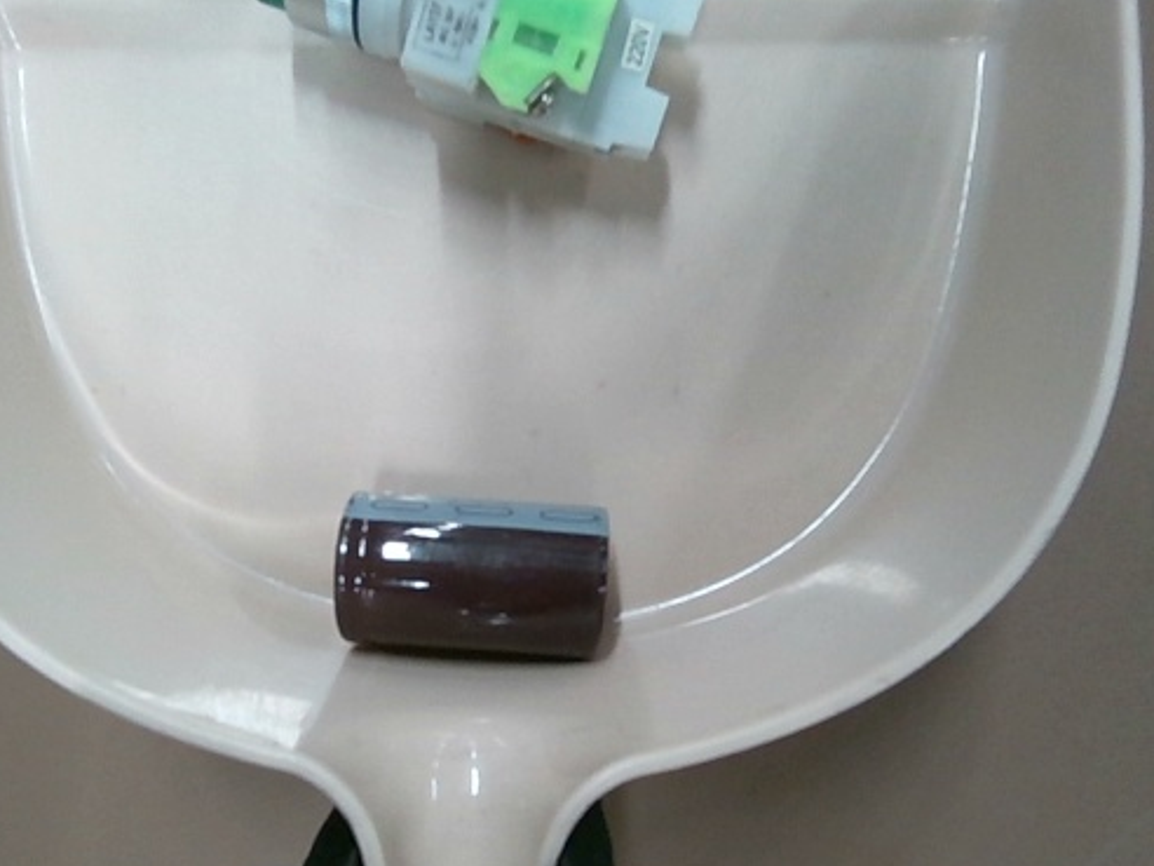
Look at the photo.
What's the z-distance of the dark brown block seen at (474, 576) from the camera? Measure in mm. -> 178
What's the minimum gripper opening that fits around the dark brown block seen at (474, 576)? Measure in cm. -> 3.1
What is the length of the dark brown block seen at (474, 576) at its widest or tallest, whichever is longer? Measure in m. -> 0.055
